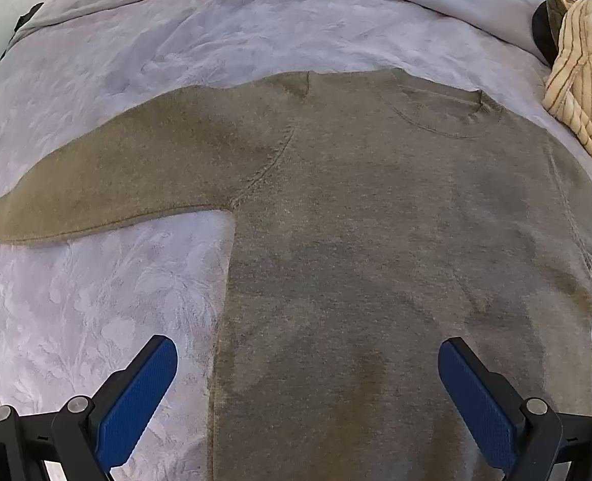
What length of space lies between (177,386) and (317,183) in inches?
8.26

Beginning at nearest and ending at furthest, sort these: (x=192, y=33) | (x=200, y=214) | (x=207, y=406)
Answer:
(x=207, y=406)
(x=200, y=214)
(x=192, y=33)

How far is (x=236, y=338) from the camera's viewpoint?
227mm

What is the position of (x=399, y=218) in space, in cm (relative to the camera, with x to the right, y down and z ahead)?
(9.2, -1.9, 26.7)

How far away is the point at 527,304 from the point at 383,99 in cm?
26.1

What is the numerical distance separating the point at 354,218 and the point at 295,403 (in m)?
0.16

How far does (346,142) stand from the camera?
291mm

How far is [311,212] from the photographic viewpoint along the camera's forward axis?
268 mm

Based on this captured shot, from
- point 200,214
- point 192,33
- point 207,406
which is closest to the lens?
point 207,406

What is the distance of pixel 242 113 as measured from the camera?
29.2 centimetres

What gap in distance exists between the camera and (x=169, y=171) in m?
0.27

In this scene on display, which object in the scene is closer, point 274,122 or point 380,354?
point 380,354

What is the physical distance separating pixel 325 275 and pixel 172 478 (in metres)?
0.22

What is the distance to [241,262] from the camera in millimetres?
250

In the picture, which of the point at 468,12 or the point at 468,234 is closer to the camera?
the point at 468,234

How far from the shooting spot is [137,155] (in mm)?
274

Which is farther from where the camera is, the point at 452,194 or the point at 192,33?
the point at 192,33

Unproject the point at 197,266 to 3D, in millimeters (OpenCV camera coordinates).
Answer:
(-83, 22, 253)

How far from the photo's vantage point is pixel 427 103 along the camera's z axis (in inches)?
12.25

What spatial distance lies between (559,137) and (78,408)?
20.49 inches

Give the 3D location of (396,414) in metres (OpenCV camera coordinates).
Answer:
(0.077, 0.135, 0.207)

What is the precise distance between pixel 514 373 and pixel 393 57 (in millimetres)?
384

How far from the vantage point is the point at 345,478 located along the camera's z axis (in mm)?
187
